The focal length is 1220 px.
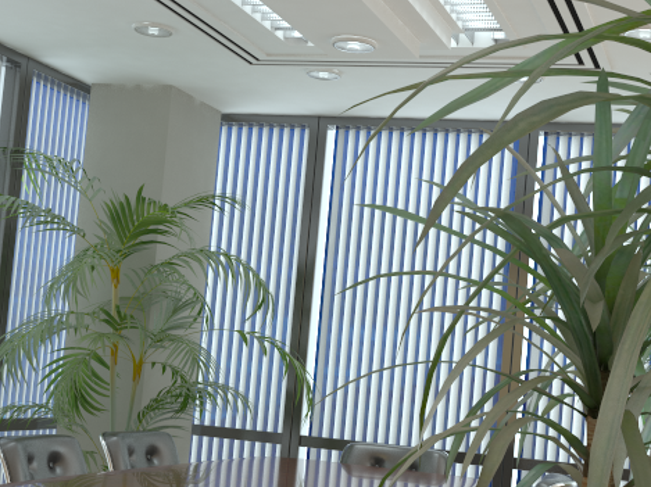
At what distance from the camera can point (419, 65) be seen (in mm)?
6989

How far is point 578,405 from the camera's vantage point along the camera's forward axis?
803 cm

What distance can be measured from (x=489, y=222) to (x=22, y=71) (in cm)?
698

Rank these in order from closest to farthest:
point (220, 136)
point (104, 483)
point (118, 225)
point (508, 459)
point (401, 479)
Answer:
1. point (104, 483)
2. point (401, 479)
3. point (118, 225)
4. point (508, 459)
5. point (220, 136)

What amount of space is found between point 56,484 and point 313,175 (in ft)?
14.3

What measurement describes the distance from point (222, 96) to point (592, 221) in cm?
719

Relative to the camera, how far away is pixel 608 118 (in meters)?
1.21

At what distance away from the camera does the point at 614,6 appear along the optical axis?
1.24 meters

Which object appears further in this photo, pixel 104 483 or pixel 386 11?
pixel 386 11

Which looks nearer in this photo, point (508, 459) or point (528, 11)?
point (528, 11)

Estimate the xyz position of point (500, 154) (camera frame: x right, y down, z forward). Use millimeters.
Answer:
(1203, -608, 8384)

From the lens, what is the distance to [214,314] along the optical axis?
9011 millimetres

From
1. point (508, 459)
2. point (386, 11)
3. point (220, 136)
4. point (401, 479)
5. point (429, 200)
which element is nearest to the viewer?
point (386, 11)

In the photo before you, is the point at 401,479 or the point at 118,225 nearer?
the point at 401,479

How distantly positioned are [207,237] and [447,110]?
24.6ft

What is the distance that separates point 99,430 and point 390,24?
12.3ft

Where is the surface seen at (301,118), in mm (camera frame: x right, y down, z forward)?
(-163, -888, 8806)

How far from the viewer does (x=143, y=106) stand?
27.1 ft

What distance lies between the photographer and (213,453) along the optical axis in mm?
8857

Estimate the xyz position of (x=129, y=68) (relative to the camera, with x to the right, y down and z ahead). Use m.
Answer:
(-1.23, -1.10, 7.86)

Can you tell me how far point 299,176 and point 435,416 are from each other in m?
2.00

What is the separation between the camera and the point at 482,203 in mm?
8395

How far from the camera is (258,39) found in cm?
683
